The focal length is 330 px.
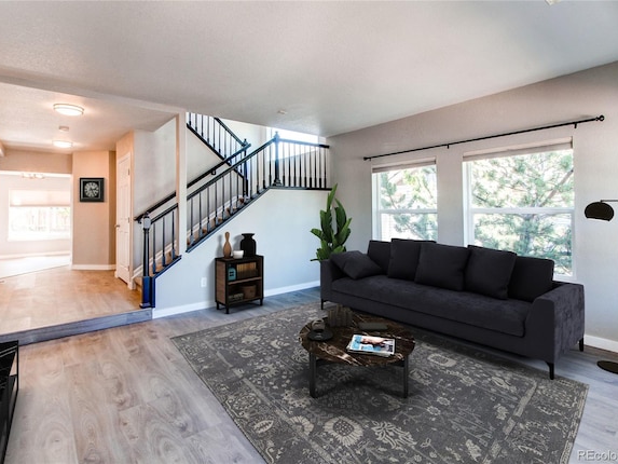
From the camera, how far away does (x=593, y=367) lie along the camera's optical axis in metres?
2.90

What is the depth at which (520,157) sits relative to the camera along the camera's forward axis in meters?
3.95

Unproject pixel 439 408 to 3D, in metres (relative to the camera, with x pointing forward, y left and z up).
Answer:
(2.25, -0.89, -1.21)

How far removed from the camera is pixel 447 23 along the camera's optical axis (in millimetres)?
2424

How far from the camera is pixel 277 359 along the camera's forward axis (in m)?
2.98

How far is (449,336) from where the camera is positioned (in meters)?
3.57

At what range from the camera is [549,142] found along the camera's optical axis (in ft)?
12.0

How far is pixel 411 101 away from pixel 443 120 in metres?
0.63

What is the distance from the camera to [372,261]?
456 cm

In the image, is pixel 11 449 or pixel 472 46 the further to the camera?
pixel 472 46

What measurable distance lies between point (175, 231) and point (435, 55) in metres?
4.00

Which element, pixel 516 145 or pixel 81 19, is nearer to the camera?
pixel 81 19

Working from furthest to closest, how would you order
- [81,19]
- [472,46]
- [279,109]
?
[279,109]
[472,46]
[81,19]

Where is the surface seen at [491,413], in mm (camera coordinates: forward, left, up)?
(2200, -1210, -1210)

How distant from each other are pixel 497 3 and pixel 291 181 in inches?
167

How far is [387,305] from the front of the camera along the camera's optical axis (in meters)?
3.83

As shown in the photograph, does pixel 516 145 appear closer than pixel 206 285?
Yes

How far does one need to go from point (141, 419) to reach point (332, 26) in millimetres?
3062

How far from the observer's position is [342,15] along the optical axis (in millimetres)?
2301

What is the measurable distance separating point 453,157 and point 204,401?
410cm

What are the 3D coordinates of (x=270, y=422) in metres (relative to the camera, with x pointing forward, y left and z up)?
(2.10, 0.25, -1.23)

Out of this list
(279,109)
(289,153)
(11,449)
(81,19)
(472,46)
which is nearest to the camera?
(11,449)

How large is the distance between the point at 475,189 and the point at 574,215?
1.12m
